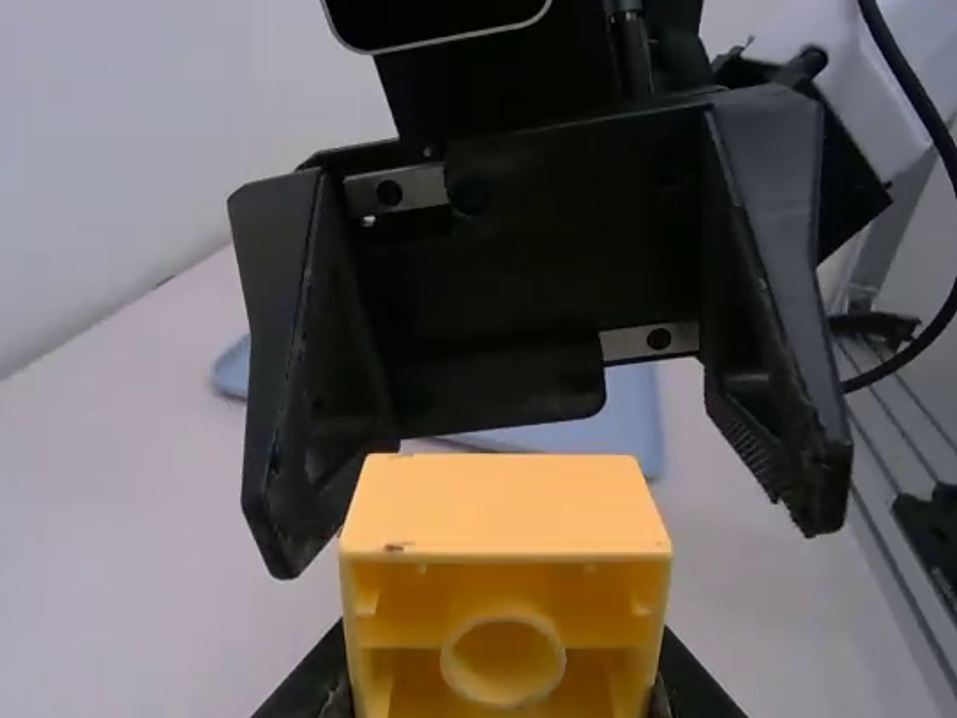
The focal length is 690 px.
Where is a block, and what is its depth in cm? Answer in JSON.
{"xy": [505, 575], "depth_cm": 6.4}
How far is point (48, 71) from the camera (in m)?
0.55
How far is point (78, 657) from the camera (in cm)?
33.6
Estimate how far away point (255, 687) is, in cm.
33.7
